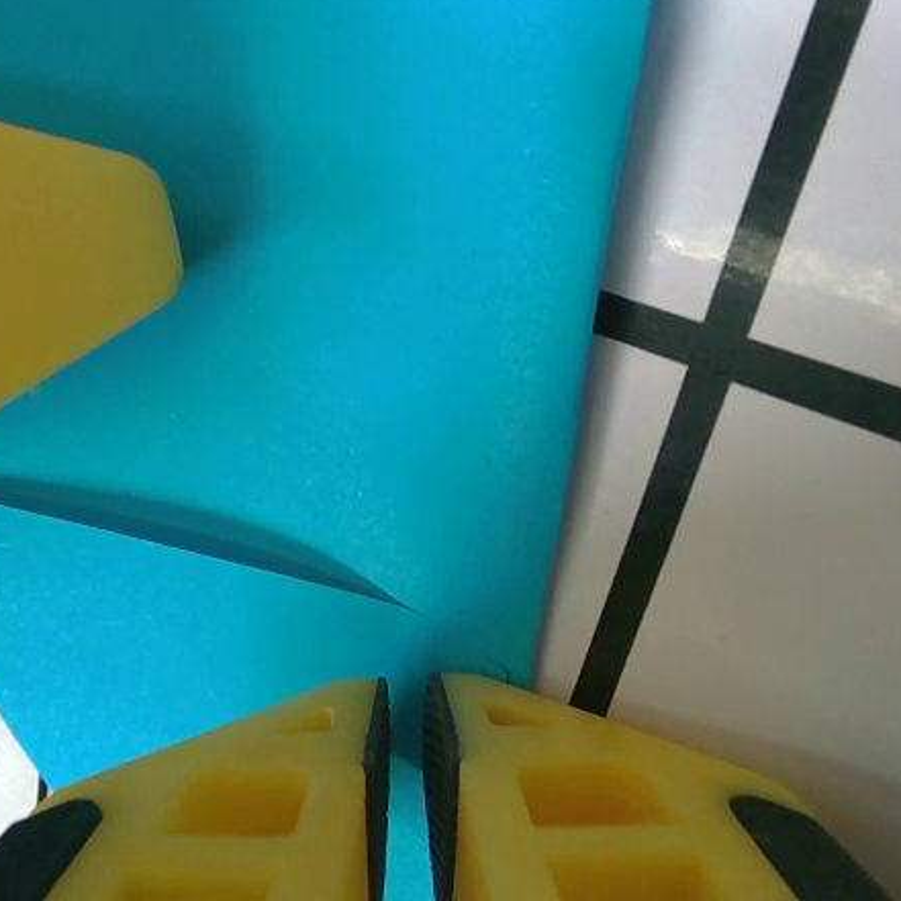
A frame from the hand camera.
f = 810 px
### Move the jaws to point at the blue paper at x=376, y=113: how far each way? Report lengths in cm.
Roughly 0 centimeters left and 6 centimeters up.

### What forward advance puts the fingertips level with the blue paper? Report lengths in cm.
Approx. 2 centimeters.

